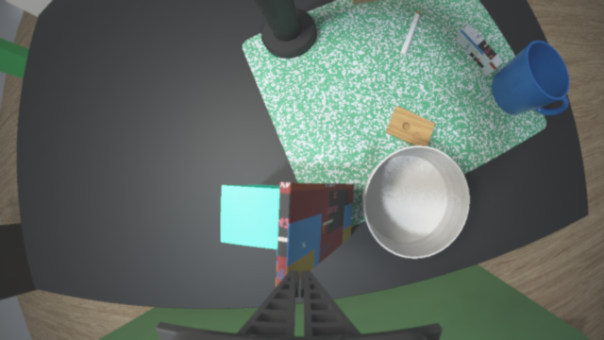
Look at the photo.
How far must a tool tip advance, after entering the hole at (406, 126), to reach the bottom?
0.009 meters.
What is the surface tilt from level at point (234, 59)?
0 deg.
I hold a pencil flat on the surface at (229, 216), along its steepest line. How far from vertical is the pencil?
90 deg.
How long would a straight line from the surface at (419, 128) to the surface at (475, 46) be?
0.169 meters.
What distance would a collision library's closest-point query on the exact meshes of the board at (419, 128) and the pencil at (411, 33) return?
0.088 meters.
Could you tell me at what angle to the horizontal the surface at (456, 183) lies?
88 deg.
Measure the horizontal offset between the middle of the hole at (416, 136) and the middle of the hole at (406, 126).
0.021 meters.
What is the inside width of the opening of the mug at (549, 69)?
0.079 meters.
